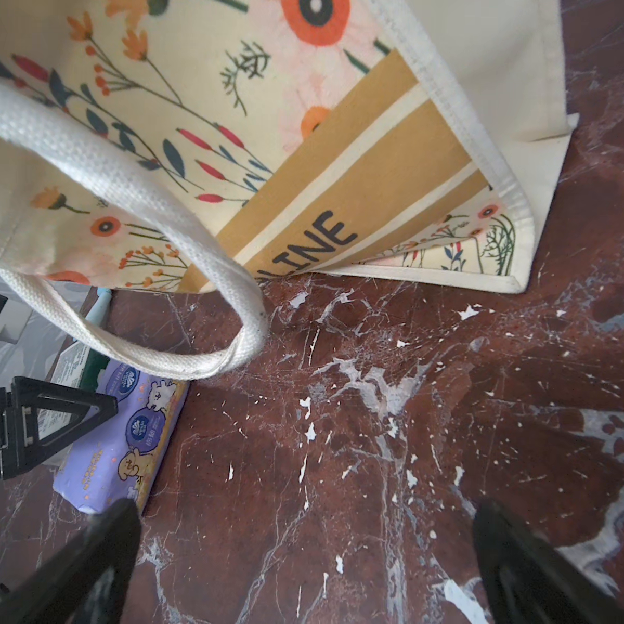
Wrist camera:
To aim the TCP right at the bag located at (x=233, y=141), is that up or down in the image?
Up
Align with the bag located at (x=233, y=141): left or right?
Left
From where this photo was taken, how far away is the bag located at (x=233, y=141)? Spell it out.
Seventeen centimetres
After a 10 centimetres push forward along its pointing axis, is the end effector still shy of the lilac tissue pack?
Yes
